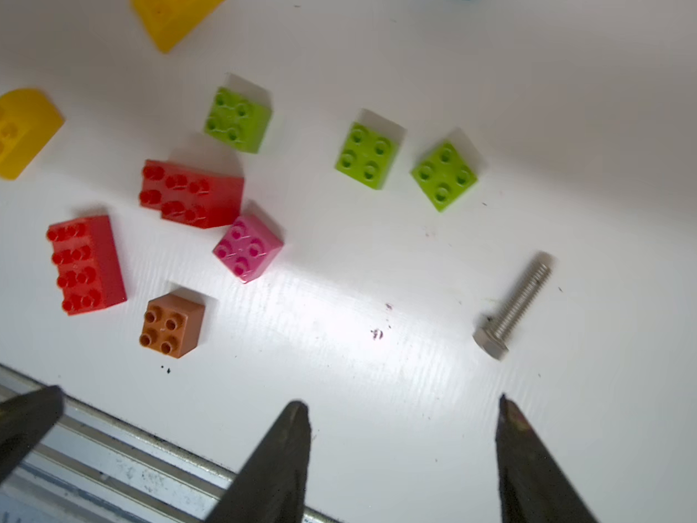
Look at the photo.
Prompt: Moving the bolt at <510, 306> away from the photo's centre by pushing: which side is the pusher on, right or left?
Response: left

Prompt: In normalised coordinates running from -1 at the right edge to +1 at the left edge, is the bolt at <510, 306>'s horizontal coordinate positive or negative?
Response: negative

